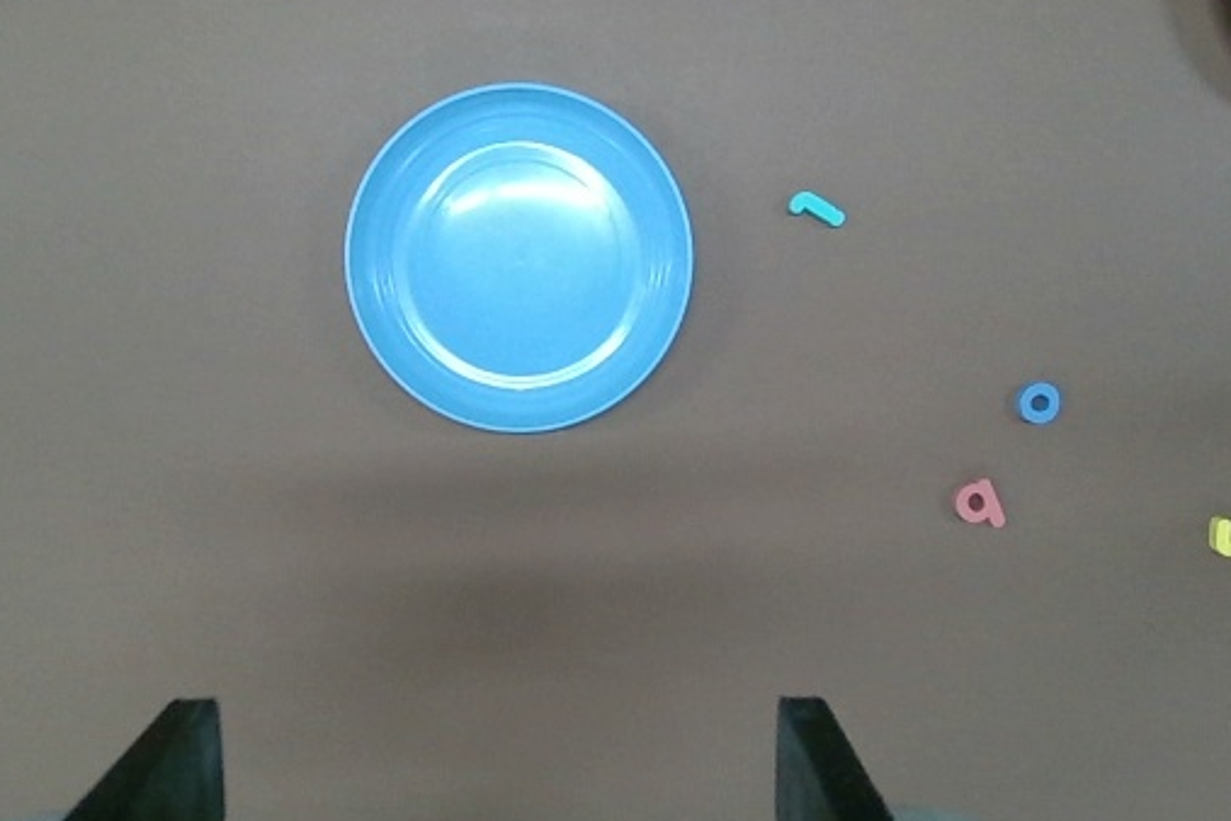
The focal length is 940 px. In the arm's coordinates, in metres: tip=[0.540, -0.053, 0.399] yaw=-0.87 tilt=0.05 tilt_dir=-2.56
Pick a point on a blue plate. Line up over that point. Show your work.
Blue plate: at (518, 265)
Spot straight below the gripper: (548, 374)
Offset right in the image ≈ -0.017 m
Offset up in the image ≈ 0.064 m
Image right, in the arm's axes = (cos(yaw), sin(yaw)) = (cos(-0.87), sin(-0.87)) = (0.645, -0.764)
Image up, in the arm's axes = (-sin(yaw), cos(yaw)) = (0.764, 0.645)
Move = offset right × image right + offset up × image up = -0.017 × (0.645, -0.764) + 0.064 × (0.764, 0.645) = (0.038, 0.054) m
Target = tip + move = (0.540, -0.053) + (0.038, 0.054) = (0.578, 0.001) m
Distance to move = √(0.038² + 0.054²) = 0.066 m
Lined up before the move (within 0.02 m)? 0.066 ≥ 0.02, so no
